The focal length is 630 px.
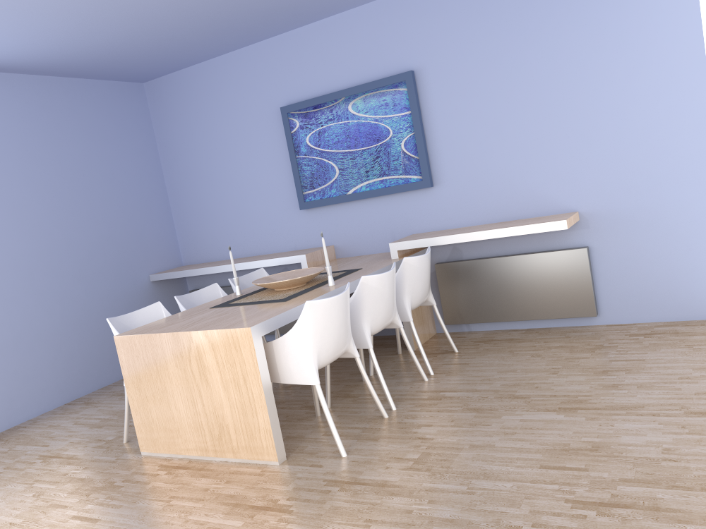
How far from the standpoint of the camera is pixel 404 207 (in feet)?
16.7

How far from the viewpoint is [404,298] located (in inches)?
163

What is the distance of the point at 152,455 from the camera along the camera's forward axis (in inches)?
142

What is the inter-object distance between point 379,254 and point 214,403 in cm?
231

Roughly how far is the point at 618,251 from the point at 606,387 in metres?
1.36

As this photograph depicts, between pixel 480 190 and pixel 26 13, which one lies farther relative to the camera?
pixel 480 190

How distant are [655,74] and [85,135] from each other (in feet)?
15.0

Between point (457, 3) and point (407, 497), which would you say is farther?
point (457, 3)

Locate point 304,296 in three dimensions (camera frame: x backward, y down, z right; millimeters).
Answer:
(-3707, 190, -286)

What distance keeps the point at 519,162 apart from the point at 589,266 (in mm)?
900

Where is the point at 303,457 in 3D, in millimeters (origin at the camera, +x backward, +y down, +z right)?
(-3185, 981, -249)

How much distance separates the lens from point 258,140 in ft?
18.6

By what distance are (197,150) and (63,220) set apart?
4.63 ft

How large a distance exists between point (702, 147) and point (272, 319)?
2966 millimetres

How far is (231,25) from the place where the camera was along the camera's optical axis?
190 inches

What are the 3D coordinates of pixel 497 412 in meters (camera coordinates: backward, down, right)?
(-3.29, 0.78, 0.76)

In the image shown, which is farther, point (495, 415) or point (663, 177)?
point (663, 177)

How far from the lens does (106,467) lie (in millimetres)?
3550

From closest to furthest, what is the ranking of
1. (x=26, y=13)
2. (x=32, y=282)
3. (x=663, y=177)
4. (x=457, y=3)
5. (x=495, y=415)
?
(x=495, y=415) → (x=26, y=13) → (x=663, y=177) → (x=457, y=3) → (x=32, y=282)

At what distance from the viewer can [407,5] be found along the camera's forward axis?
4.77m

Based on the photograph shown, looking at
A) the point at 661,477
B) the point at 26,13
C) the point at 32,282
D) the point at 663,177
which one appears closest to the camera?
the point at 661,477

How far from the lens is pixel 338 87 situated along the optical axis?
5177 mm

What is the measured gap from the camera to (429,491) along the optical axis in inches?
102
